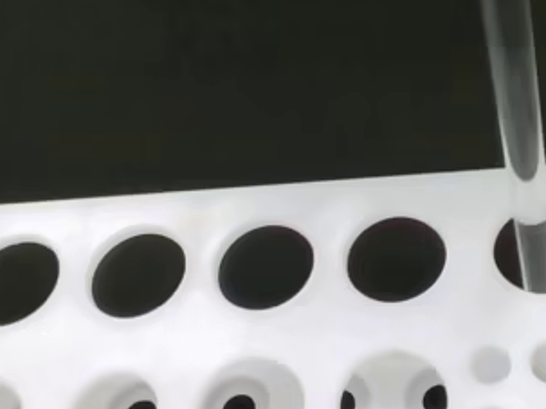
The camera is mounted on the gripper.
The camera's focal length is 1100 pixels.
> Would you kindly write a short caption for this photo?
White rack with round holes and a clear tube
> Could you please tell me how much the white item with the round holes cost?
I can't tell its price from the photo.
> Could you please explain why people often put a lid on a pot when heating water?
A lid traps heat and steam, so the water boils faster and uses less energy.
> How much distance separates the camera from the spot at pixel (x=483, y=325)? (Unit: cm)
22.0 cm.
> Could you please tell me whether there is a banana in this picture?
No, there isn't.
